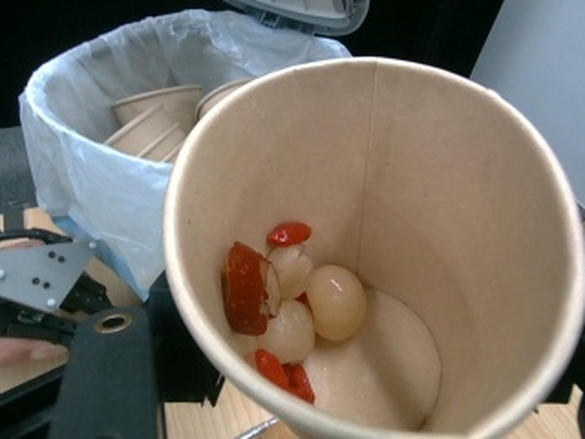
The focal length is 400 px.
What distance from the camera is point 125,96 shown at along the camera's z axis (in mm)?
349

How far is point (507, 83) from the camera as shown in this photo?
1511 millimetres

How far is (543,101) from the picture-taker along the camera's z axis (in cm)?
140.0

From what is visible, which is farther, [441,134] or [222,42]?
[222,42]

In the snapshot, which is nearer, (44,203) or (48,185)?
(48,185)

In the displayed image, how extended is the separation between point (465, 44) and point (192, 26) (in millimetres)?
1366

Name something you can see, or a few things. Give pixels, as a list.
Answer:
- cup (481, 182)

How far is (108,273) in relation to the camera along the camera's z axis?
0.450 metres

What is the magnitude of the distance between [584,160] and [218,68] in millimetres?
1454

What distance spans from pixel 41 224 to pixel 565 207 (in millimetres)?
558

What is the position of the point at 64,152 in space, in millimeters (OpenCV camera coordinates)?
(-131, -39, 238)

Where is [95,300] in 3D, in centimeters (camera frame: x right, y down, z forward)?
(-17.2, 7.2, 36.0)

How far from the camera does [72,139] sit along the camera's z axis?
232 millimetres

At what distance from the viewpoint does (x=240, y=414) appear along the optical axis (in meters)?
0.362

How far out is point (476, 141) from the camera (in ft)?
0.304

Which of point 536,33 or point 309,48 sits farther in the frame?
point 536,33

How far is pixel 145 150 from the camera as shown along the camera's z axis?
262 mm

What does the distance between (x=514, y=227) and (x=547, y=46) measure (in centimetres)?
161.8
